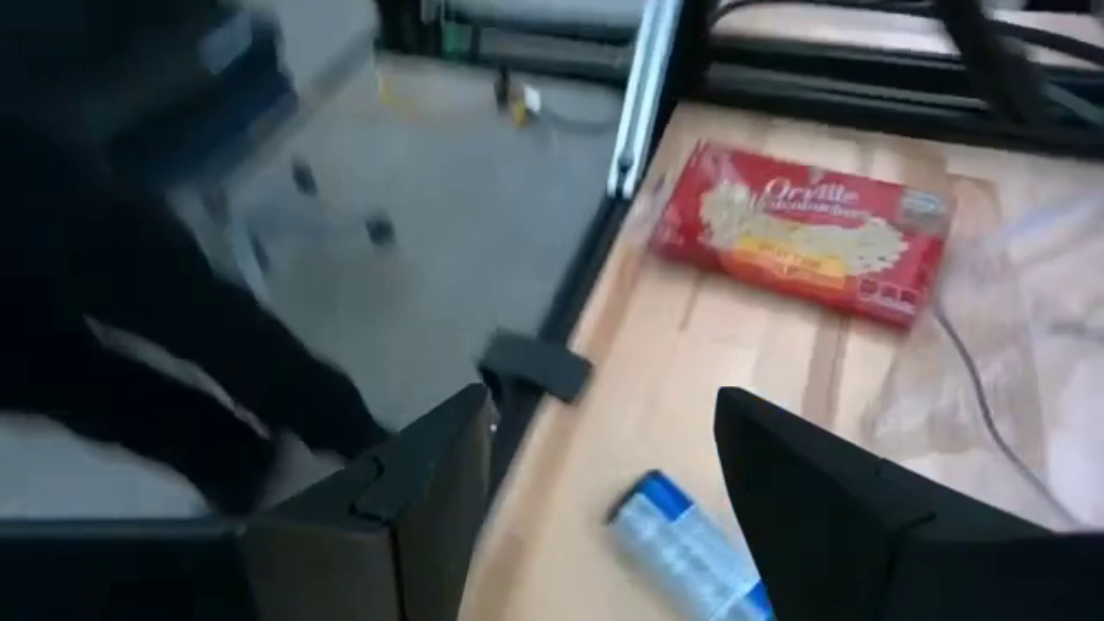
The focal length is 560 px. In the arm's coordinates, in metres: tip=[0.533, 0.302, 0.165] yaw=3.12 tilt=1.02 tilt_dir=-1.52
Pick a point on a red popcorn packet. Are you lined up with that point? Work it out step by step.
Red popcorn packet: at (802, 225)
Where the gripper would land if lowered vertically: (621, 594)
Gap right in the image ≈ 0.124 m
Gap up in the image ≈ 0.196 m
Image right, in the arm's axes = (cos(yaw), sin(yaw)) = (cos(3.12), sin(3.12)) = (-1.000, 0.022)
Image up, in the arm's axes = (-sin(yaw), cos(yaw)) = (-0.022, -1.000)
Move = gap right × image right + gap up × image up = 0.124 × (-1.000, 0.022) + 0.196 × (-0.022, -1.000) = (-0.128, -0.193) m
Goal = tip + move = (0.533, 0.302) + (-0.128, -0.193) = (0.405, 0.109) m
Distance to move = √((-0.128)² + (-0.193)²) = 0.232 m
Lined up (within 0.02 m)? 0.232 ≥ 0.02, so no
